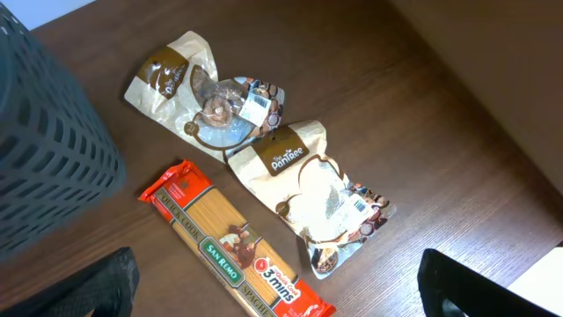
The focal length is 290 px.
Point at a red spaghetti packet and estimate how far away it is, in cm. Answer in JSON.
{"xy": [259, 278], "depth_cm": 39.1}
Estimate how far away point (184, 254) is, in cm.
42.5
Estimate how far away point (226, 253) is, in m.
0.40
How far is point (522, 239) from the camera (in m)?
0.45
